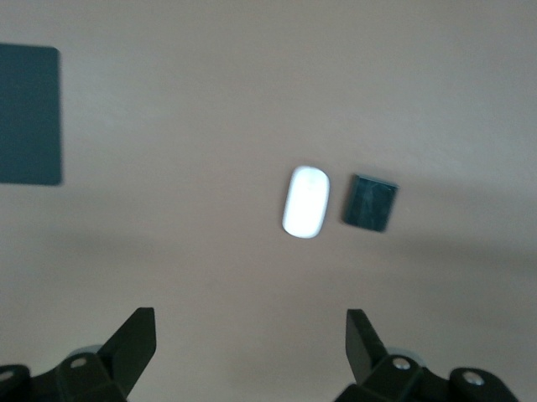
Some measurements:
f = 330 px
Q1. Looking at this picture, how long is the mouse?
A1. 11.4 cm

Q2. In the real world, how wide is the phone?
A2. 7.7 cm

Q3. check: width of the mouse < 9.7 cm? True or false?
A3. True

